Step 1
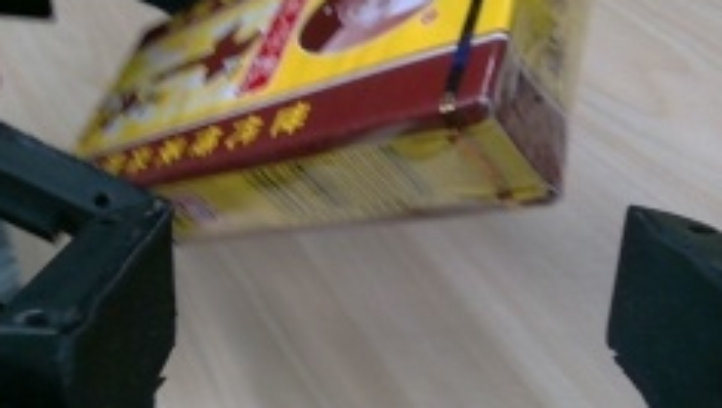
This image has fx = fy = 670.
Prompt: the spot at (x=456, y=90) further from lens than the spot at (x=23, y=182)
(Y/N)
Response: N.

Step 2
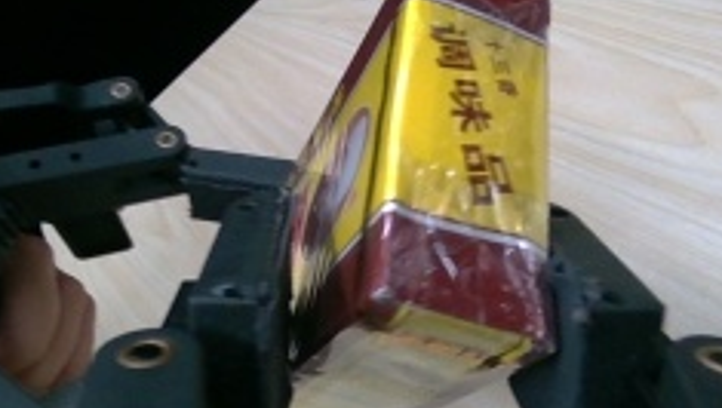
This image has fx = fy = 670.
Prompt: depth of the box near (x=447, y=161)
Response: Around 82 mm.

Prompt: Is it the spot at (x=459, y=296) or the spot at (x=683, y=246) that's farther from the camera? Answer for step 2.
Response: The spot at (x=683, y=246).

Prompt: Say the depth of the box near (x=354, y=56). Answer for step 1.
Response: Around 111 mm.

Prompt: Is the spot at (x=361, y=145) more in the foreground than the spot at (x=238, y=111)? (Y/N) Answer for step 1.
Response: Y.

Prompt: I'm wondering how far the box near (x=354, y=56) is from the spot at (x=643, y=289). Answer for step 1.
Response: Around 57 mm.

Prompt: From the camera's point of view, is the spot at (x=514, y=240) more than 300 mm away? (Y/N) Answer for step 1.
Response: N.

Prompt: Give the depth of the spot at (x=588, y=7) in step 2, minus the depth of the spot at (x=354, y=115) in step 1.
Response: 201 mm.

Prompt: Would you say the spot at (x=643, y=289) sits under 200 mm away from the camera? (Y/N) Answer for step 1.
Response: Y.

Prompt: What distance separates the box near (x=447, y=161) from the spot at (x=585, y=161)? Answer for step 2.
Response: Around 188 mm.

